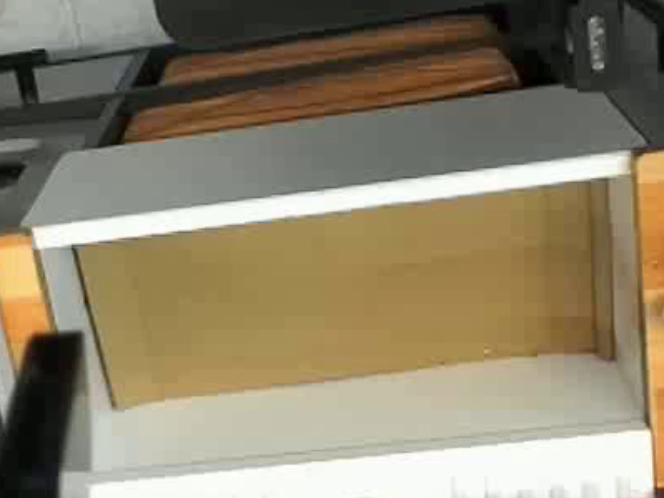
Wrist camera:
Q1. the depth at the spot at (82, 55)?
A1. 121.5cm.

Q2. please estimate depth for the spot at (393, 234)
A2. 76.4cm.

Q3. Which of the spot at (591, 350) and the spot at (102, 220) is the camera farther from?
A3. The spot at (591, 350).

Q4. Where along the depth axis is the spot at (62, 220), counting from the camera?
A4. 68.9cm.

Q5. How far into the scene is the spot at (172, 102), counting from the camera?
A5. 90.3cm.

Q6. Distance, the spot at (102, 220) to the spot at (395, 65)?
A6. 31.3cm.

